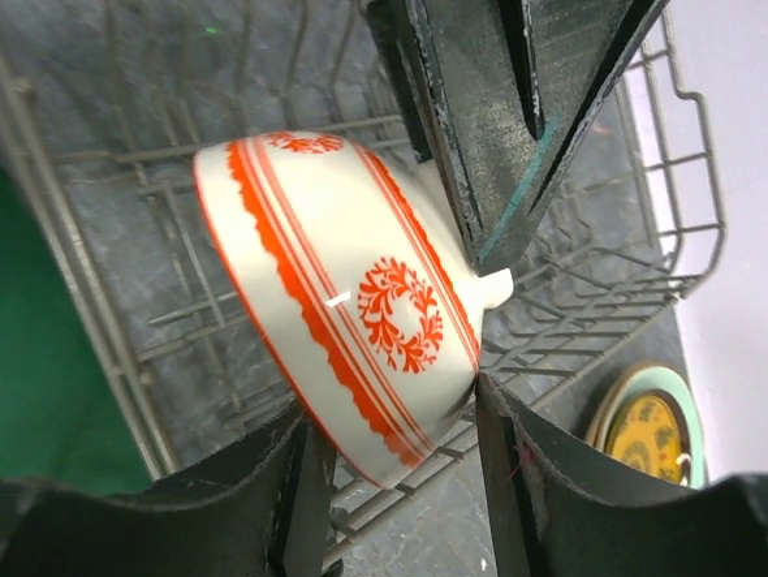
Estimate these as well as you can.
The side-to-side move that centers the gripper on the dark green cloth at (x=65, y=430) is 13 centimetres left.
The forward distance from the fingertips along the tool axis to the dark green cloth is 1 centimetre.
